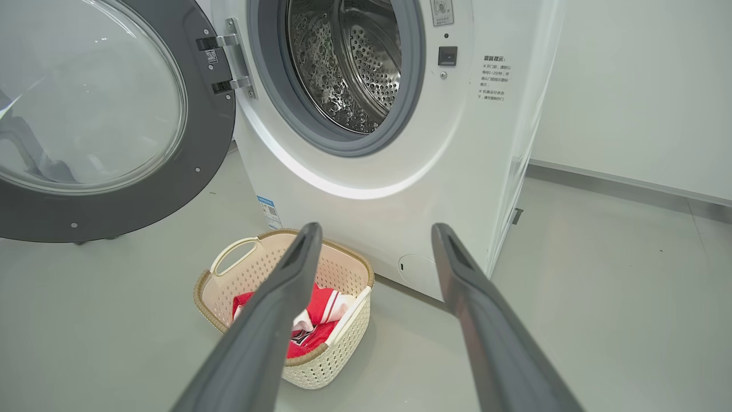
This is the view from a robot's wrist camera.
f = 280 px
Q: Grasp planning: width of the printed notice at (x=494, y=70)? Round it.
A: About 0.03 meters
Q: Give me the depth of the basket. Round it.
A: About 0.54 meters
